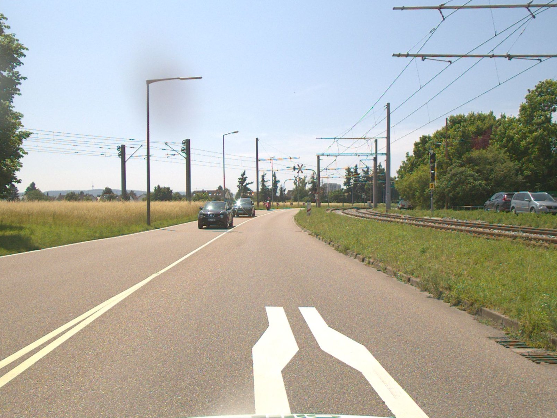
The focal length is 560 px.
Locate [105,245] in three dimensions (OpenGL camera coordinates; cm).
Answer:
(-653, -129, -2105)

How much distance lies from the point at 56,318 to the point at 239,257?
9.02 m

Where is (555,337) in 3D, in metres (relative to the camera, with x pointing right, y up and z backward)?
(3.20, -1.41, -6.57)

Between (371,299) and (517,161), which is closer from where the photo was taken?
(371,299)

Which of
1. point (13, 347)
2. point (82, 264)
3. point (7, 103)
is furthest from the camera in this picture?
point (7, 103)

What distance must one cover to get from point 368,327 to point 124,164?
58.5m

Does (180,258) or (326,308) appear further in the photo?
(180,258)

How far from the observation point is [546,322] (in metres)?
6.90

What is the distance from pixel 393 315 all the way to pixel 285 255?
30.7 ft

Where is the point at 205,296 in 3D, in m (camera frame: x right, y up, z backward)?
(-1.24, -1.42, -9.55)

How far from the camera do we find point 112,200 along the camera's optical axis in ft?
159

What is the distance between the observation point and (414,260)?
1283 centimetres

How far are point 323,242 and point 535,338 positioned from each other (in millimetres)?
16465

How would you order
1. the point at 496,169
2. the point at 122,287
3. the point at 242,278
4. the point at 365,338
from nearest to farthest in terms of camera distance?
the point at 365,338, the point at 122,287, the point at 242,278, the point at 496,169

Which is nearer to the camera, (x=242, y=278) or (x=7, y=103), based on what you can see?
(x=242, y=278)

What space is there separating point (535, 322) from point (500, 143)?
61.7 metres

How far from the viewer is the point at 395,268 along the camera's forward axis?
42.2ft

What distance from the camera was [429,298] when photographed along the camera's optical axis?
9.84 m

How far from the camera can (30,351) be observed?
588 centimetres

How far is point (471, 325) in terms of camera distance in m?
7.70

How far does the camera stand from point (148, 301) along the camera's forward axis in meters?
8.94

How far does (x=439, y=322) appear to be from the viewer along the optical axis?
7.92 m

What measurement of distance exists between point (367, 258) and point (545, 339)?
8.90 meters
